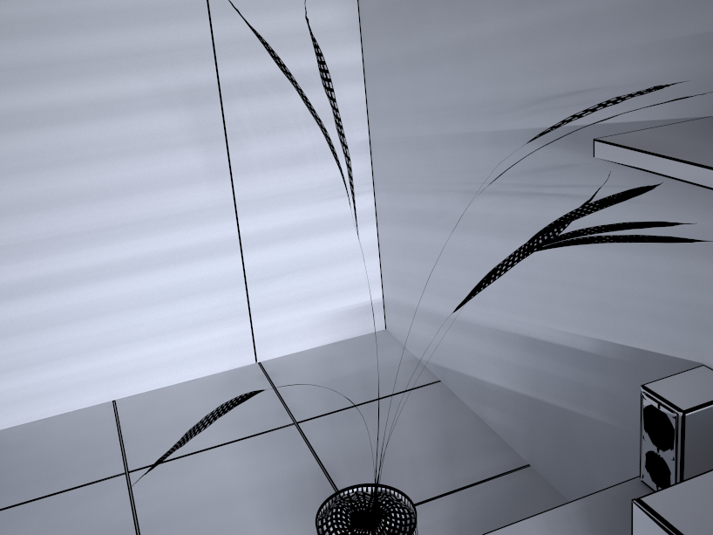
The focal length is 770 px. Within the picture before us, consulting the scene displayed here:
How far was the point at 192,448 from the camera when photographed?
9.14 feet

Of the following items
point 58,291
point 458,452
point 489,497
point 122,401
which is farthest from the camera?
point 122,401

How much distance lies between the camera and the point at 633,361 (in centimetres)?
192

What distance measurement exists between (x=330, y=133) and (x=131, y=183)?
0.82 meters

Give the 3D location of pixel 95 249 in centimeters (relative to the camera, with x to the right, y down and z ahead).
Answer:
(-99, -7, 292)

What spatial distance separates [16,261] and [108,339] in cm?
47

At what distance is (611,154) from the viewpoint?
54.1 inches

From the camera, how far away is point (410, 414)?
2867 mm

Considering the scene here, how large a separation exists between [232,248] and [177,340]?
0.44m

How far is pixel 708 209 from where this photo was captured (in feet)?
5.15

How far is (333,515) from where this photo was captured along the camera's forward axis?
5.60 feet

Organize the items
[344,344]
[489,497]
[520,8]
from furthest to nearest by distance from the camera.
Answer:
[344,344] > [489,497] > [520,8]

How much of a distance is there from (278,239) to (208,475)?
0.99 metres

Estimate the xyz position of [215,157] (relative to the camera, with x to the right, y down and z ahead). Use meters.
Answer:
(-0.55, -0.43, 2.98)

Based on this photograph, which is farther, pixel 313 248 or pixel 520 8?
pixel 313 248

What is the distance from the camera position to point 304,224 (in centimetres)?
321

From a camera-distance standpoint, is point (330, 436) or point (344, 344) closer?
point (330, 436)

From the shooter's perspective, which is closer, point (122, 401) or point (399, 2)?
point (399, 2)

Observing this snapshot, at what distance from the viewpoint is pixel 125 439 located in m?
2.88

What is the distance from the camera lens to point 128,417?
3.01m

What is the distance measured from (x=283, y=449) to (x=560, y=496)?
0.93 meters

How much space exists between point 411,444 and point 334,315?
2.82 feet

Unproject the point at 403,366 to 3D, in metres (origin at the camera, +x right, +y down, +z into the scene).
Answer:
(0.19, 0.40, 3.19)
